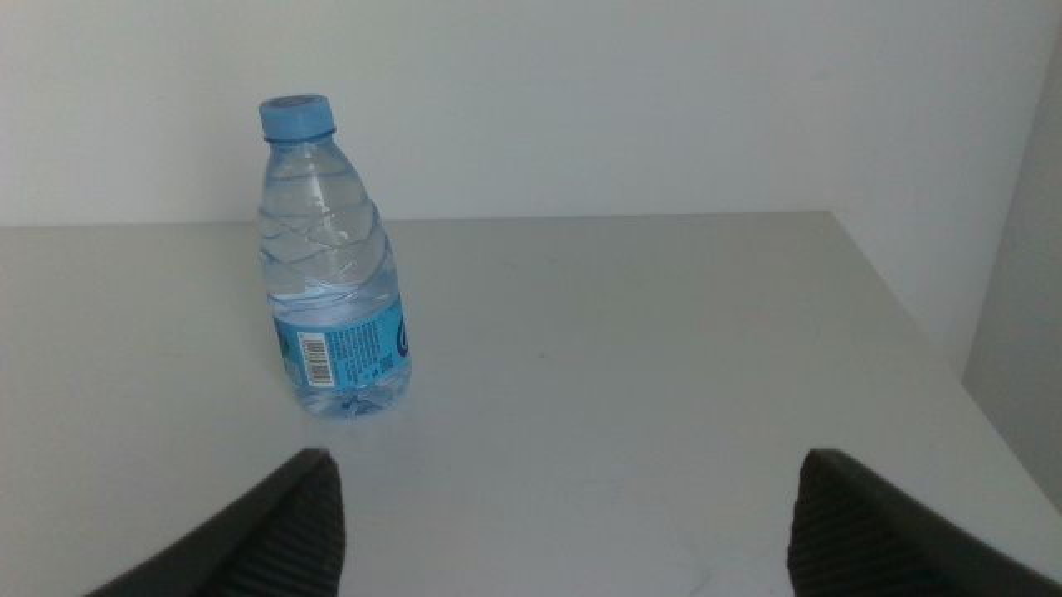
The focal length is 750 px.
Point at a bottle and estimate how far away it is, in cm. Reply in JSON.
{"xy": [329, 274], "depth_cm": 36.5}
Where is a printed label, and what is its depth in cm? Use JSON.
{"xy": [341, 357], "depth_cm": 38.5}
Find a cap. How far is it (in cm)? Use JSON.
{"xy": [296, 115], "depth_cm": 33.4}
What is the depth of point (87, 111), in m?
0.599
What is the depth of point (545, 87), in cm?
57.6
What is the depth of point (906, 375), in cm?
42.1
